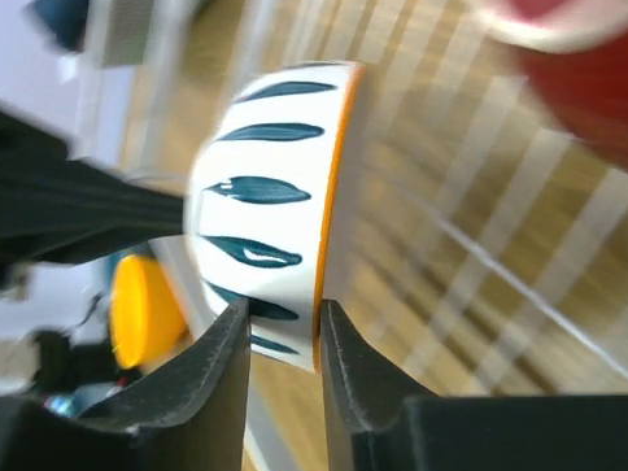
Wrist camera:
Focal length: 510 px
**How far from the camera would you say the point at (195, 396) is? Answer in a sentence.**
Relative to the camera, the point at (195, 396) sits at a depth of 8.1 centimeters.

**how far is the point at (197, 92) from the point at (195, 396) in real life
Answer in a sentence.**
The point at (197, 92) lies at a distance from the point at (195, 396) of about 50.2 centimeters.

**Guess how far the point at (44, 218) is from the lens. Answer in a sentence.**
The photo places the point at (44, 218) at a depth of 17.8 centimeters.

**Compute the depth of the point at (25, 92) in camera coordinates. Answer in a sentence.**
The distance from the camera to the point at (25, 92) is 73.3 centimeters.

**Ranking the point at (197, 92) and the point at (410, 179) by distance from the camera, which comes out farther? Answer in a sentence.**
Of the point at (197, 92) and the point at (410, 179), the one sitting further away is the point at (197, 92).

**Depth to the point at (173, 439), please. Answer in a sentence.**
From the lens, the point at (173, 439) is about 6.4 centimeters away.

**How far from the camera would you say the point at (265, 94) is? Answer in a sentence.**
Along the camera's viewing axis, the point at (265, 94) is 15.6 centimeters out.

